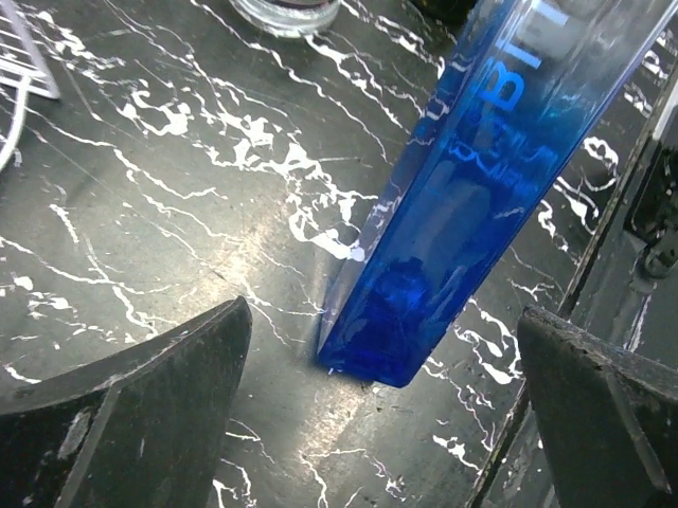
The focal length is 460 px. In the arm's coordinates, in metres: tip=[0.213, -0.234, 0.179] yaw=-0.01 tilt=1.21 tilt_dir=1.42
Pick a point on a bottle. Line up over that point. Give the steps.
Bottle: pixel (285, 25)
Where the gripper would land: (292, 358)
Gap right in the image ≈ -0.024 m
Gap up in the image ≈ 0.243 m
Image right, in the arm's axes = (cos(yaw), sin(yaw)) = (cos(-0.01), sin(-0.01)) = (1.000, -0.010)
Image up, in the arm's axes = (-sin(yaw), cos(yaw)) = (0.010, 1.000)
Move = gap right * image right + gap up * image up = -0.024 * (1.000, -0.010) + 0.243 * (0.010, 1.000) = (-0.022, 0.243) m
New position = tip + move = (0.213, -0.234) + (-0.022, 0.243) = (0.191, 0.009) m
Distance to move = sqrt((-0.022)^2 + 0.243^2) = 0.244 m
Already lined up (within 0.02 m)? 0.244 >= 0.02, so no
